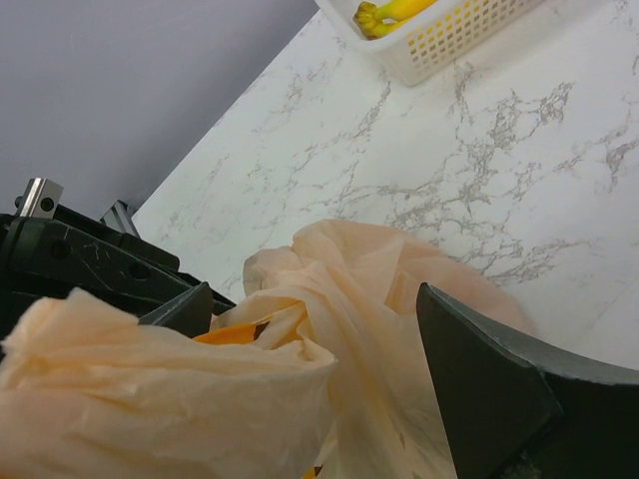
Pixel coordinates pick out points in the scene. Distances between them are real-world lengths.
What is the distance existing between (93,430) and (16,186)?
0.700 meters

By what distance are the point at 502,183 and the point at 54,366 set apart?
15.16 inches

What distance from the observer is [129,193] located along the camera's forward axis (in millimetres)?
719

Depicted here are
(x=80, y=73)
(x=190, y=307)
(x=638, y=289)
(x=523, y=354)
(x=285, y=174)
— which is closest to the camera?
(x=523, y=354)

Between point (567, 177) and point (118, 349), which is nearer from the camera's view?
point (118, 349)

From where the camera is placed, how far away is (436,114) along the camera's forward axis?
44.4 cm

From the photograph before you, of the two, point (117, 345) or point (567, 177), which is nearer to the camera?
point (117, 345)

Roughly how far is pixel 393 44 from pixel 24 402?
0.405 metres

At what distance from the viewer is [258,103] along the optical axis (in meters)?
0.623

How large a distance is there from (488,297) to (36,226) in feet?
1.007

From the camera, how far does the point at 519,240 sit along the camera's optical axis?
34.4 cm

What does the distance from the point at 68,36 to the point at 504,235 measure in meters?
0.620

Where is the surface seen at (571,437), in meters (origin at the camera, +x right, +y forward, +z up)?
(0.039, 0.060, -0.031)

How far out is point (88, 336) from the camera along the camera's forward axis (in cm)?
8.2

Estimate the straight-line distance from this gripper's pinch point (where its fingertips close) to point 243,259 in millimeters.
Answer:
361

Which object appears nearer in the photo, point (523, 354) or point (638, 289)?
point (523, 354)

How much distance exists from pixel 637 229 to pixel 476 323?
293 millimetres

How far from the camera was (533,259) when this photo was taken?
332 millimetres

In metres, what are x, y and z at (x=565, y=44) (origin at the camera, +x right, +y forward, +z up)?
(0.258, 0.401, 0.204)

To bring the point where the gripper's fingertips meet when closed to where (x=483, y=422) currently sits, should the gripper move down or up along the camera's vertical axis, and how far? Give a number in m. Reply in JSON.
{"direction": "down", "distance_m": 0.022}

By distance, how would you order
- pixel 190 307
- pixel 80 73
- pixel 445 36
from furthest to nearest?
1. pixel 80 73
2. pixel 445 36
3. pixel 190 307

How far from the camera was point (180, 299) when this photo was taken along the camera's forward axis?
0.126 metres

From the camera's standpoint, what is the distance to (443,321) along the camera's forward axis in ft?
0.391

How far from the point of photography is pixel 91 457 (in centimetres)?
7.1

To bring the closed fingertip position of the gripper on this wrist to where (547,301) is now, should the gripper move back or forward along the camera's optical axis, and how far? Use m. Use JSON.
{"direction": "forward", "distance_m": 0.165}

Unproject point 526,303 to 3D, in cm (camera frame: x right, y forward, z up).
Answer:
(17.3, 32.1, -5.2)

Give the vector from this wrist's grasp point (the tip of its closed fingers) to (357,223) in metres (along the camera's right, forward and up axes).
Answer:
(0.039, 0.215, 0.037)
